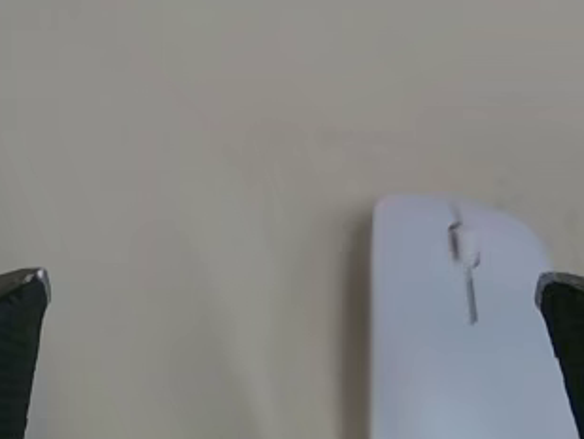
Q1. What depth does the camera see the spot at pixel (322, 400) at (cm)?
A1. 20.7 centimetres, roughly.

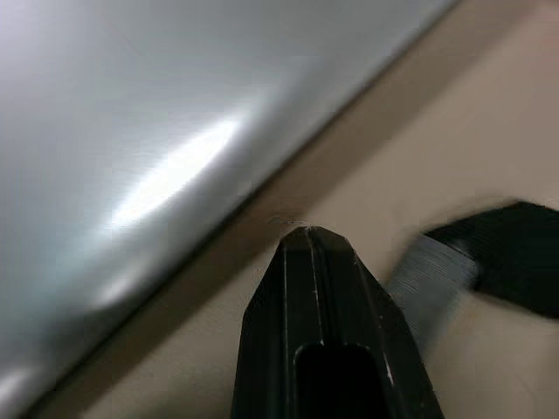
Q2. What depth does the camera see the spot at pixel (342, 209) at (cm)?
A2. 10.3 centimetres, roughly.

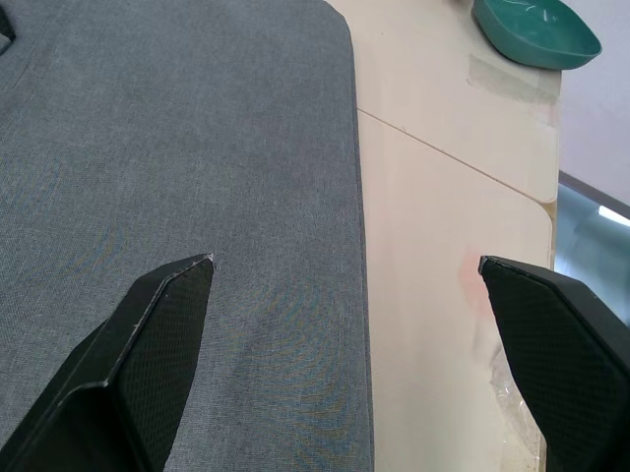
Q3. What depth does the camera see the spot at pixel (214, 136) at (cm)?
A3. 21.3 centimetres, roughly.

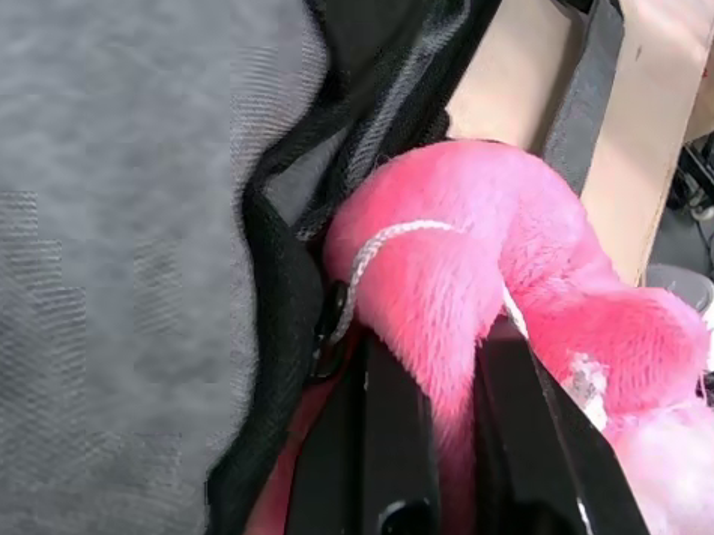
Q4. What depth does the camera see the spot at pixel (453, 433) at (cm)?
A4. 6.9 centimetres, roughly.

